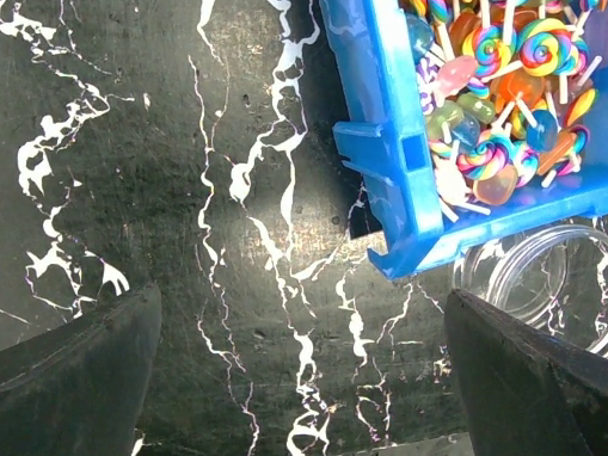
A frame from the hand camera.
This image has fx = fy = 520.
Which has the larger depth value, the spot at pixel 102,145 or the spot at pixel 438,74?
Answer:
the spot at pixel 102,145
What's the camera's distance to the spot at pixel 595,450?
Answer:
71 mm
Distance between the spot at pixel 274,75 and the spot at pixel 438,74 please
Answer:
88 mm
